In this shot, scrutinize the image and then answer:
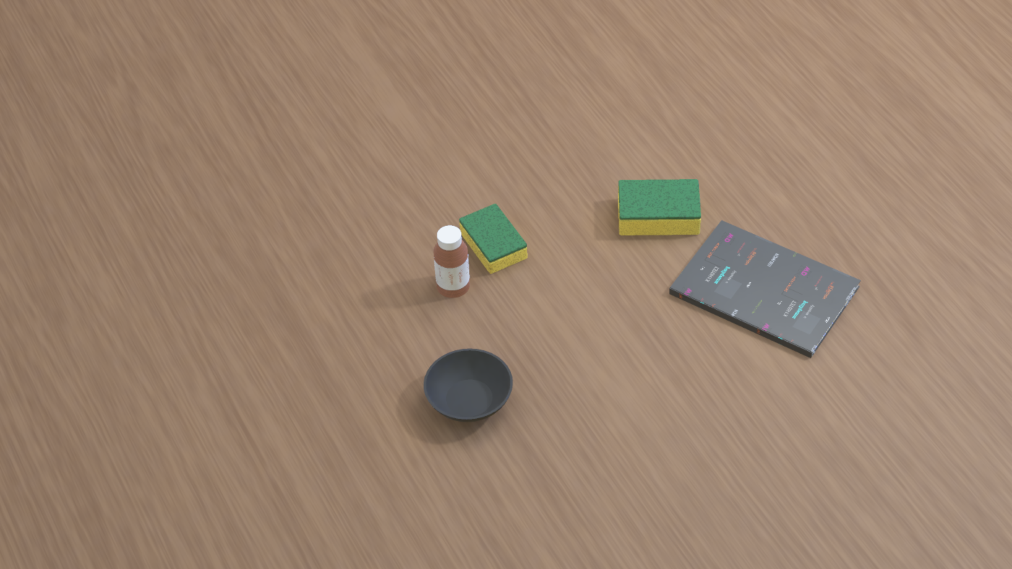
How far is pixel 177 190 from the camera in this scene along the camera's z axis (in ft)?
8.259

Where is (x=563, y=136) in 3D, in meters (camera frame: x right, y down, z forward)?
(0.080, -0.206, 2.564)

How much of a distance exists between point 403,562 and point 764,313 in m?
0.565

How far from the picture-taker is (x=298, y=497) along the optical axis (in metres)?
2.182

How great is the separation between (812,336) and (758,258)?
0.143 meters

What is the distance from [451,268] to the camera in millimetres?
2334

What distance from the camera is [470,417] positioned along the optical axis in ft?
7.368

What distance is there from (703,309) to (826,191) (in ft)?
0.885

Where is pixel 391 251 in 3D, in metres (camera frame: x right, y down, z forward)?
(-0.150, -0.043, 2.433)

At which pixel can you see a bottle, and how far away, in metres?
[451,263], 2.327 metres

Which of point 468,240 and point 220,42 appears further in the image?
point 220,42

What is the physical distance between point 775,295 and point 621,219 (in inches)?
8.90

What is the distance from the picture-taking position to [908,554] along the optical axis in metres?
2.106

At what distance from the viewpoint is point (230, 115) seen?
2.612 m

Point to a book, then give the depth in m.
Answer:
(765,288), 2.356 m

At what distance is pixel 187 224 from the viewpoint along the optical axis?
2476 mm

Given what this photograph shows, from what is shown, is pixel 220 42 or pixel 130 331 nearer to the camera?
pixel 130 331

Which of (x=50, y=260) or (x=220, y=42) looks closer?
(x=50, y=260)

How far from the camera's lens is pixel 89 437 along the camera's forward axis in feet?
7.379
